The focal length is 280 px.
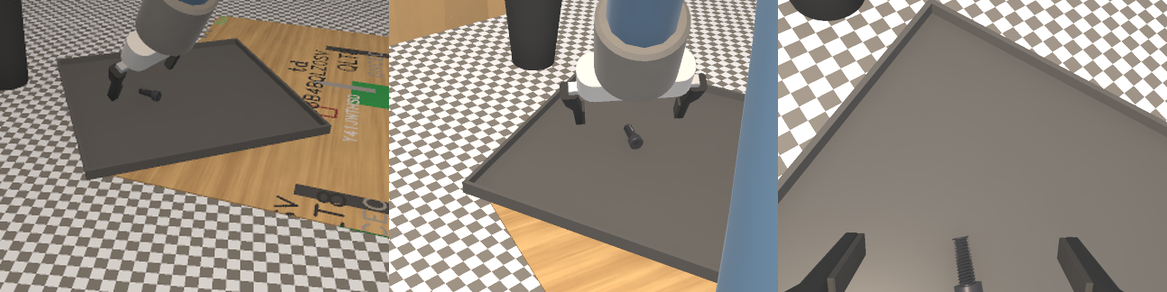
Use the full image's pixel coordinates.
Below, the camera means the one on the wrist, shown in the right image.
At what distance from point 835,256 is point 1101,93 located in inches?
6.16

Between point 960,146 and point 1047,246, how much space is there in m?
0.07

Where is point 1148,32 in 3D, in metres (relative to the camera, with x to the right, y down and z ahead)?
(0.126, -0.081, 0.202)

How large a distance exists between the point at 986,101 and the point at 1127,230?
10.1 centimetres

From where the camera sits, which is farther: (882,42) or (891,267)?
(882,42)

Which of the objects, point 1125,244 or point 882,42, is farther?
point 882,42

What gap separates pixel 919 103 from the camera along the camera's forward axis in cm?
15.5

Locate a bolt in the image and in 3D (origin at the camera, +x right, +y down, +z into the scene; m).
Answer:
[966,272], at (-0.003, 0.055, 0.121)

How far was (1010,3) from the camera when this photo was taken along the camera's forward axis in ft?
0.64

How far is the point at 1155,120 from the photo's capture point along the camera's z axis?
0.16 meters

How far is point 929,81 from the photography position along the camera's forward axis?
160 millimetres

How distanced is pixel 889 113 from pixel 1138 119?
0.14 m

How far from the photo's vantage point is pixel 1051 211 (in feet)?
0.47

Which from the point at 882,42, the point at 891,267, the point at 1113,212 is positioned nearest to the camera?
the point at 891,267

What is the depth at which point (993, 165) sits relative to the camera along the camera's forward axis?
0.487 ft

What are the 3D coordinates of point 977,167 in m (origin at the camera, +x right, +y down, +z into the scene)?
(0.003, 0.011, 0.147)

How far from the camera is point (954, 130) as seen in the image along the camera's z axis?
0.500ft

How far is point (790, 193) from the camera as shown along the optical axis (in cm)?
13.1
